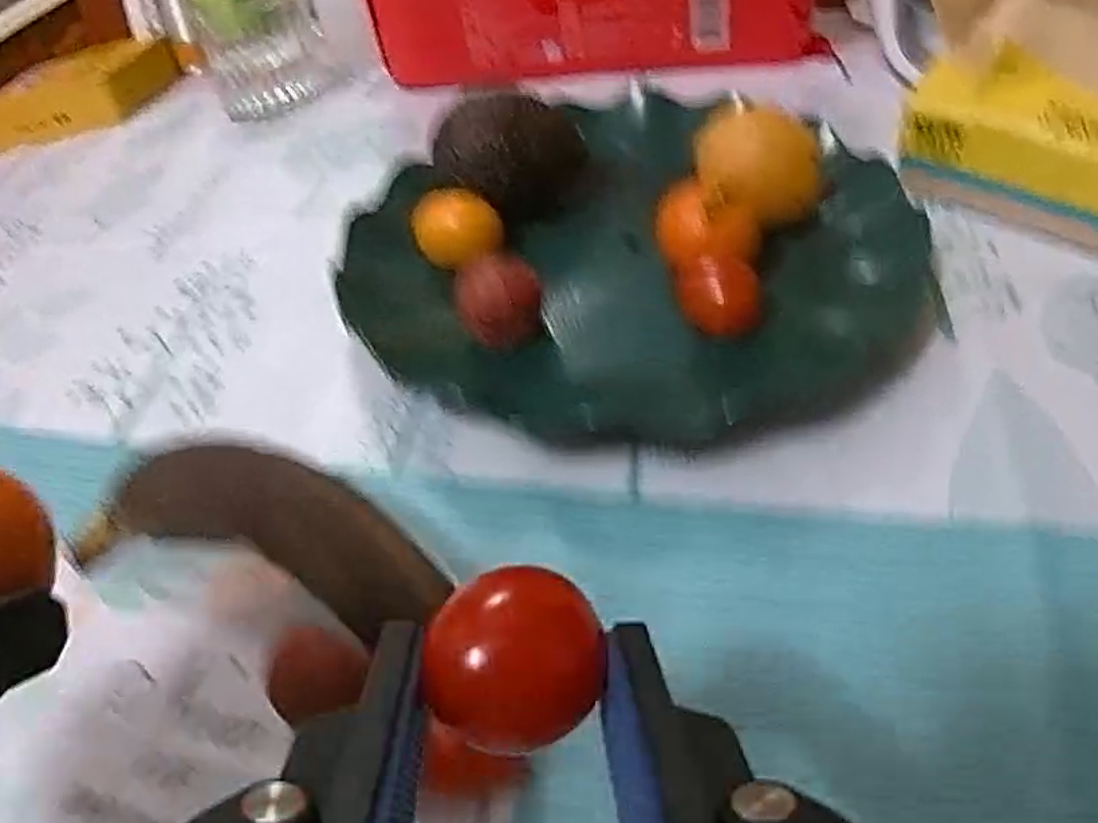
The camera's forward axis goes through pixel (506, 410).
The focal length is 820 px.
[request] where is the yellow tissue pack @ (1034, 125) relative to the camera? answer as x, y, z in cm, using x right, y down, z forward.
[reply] (23.1, -13.6, 29.2)
